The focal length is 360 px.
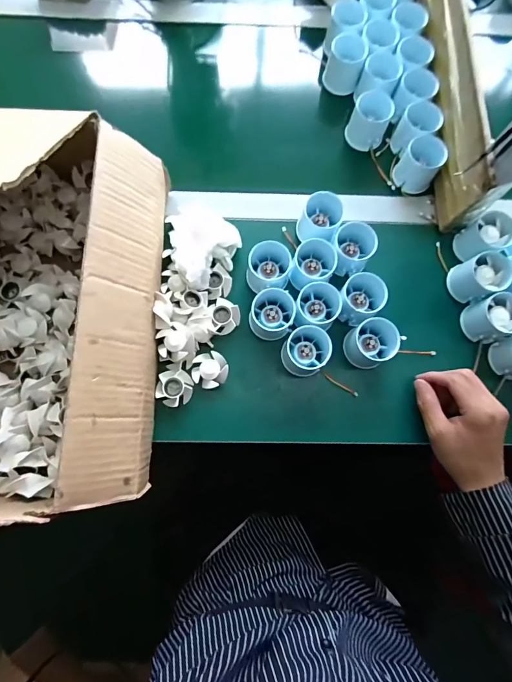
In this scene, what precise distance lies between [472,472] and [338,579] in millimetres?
263

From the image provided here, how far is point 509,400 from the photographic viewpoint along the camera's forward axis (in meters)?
0.57

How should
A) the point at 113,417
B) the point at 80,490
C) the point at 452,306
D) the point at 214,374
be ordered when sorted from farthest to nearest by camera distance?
the point at 452,306 → the point at 214,374 → the point at 113,417 → the point at 80,490

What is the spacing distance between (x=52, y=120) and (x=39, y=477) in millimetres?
397

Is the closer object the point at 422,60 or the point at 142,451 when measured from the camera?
the point at 142,451

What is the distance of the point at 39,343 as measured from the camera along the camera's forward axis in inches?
17.13

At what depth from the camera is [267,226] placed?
501 mm

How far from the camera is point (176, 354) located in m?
0.43

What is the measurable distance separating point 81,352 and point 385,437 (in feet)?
1.18

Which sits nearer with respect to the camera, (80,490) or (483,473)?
(80,490)

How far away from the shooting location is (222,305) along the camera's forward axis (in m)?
0.46

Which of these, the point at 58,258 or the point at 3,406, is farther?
the point at 58,258

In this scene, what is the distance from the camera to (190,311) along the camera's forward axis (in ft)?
1.46

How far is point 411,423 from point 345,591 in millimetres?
260

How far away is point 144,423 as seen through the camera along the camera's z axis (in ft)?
1.28

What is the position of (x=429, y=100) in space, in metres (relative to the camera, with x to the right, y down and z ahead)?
(0.244, -0.338, 0.512)

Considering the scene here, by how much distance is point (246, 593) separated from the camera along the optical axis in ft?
1.59

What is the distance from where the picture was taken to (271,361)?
18.35 inches

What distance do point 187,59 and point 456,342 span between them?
0.75 m

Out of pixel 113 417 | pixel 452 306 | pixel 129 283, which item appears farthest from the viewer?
pixel 452 306

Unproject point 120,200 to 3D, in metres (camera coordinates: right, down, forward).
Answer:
(-0.147, -0.152, 0.394)

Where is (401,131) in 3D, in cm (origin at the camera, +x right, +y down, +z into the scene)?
(20.9, -30.1, 52.3)

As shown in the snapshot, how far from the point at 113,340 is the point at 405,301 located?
40.5 cm
